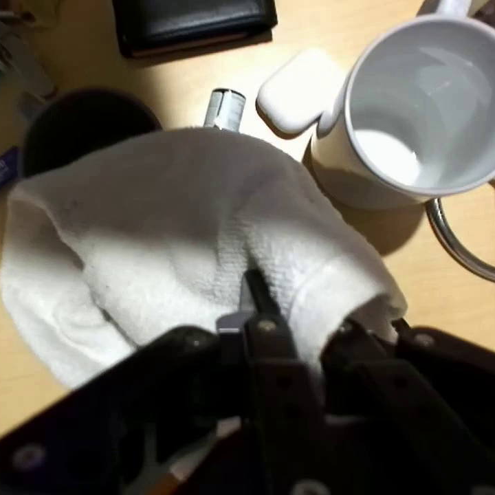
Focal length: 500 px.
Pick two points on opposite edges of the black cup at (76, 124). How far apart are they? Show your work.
True span ≈ 7.4 cm
Endpoints: (22, 145), (140, 101)
Span in the image = √((140 - 22)² + (145 - 101)²) = 126 px
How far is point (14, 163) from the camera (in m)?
0.37
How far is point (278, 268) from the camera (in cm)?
14.8
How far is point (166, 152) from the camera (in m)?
0.19
